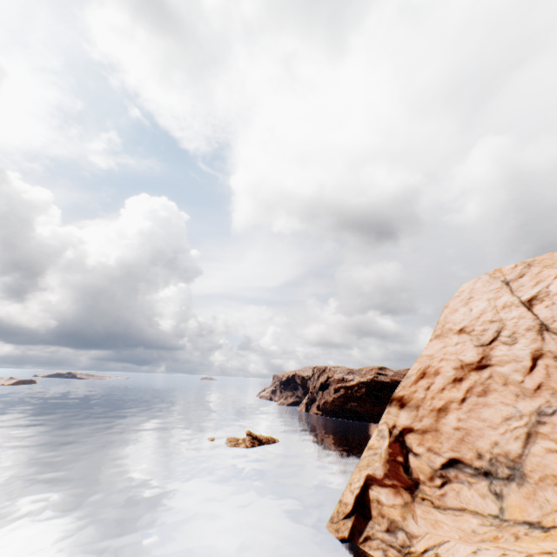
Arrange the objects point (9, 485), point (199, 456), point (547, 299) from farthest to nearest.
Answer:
point (199, 456)
point (9, 485)
point (547, 299)

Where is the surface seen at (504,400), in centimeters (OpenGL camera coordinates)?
(2168, -1174, -2673)

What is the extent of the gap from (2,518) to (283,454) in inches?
1354

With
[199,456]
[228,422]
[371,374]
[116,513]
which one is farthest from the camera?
[371,374]

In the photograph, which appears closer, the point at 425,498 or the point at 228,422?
the point at 425,498

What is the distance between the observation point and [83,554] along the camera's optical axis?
20.4m

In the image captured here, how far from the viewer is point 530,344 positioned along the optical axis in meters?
27.8

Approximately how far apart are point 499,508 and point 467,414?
755 centimetres

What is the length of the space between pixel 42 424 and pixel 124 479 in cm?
4290

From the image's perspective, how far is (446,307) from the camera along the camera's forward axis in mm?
38562

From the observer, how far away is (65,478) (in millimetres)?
33438

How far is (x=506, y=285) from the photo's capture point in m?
34.0

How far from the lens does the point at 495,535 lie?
68.3 ft

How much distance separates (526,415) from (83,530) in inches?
1546

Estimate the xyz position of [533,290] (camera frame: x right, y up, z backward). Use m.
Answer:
(28.17, -1.30, -30.72)

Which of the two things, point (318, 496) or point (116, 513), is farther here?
point (318, 496)

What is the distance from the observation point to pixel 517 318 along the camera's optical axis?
30141 millimetres

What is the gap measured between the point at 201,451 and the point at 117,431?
2324 centimetres

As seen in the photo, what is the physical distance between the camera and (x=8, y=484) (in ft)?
102

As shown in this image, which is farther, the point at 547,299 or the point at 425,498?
the point at 547,299

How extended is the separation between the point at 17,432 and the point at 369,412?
7955 cm

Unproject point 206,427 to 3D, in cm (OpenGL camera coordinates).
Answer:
(-1655, -3440, -6419)

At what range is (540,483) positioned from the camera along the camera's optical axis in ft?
69.4
